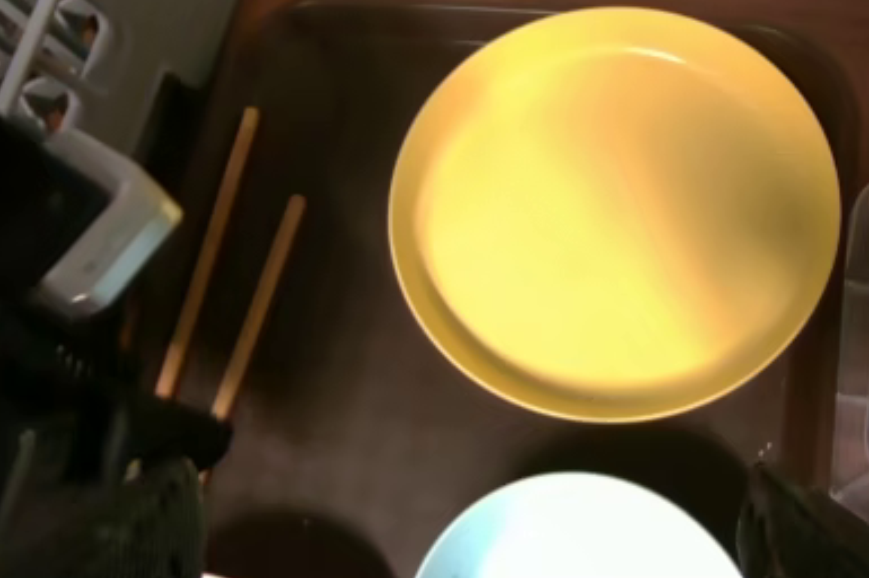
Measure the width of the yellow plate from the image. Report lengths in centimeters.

18.5 centimeters

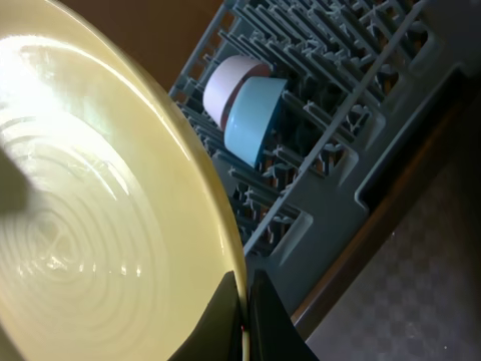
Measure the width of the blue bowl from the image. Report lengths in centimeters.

5.4 centimeters

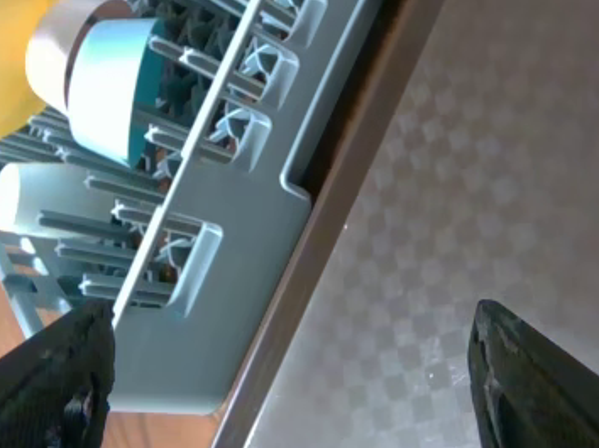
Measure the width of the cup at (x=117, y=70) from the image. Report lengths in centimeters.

6.1 centimeters

